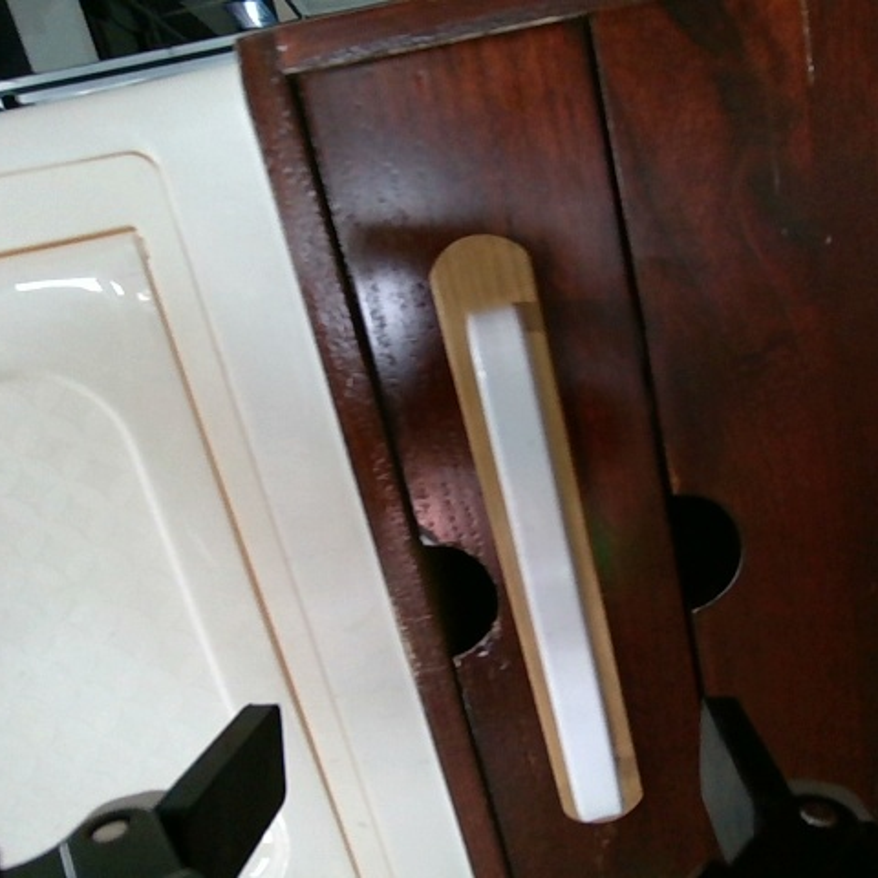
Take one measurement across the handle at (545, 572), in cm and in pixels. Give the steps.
Actual size ≈ 18.3 cm
Opposite edges: (472, 236), (600, 822)
Size in the image = sqrt((600 - 472)^2 + (822 - 236)^2) = 600 px
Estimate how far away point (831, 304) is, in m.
0.21
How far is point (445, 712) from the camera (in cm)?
24.3
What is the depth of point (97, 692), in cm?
23.3
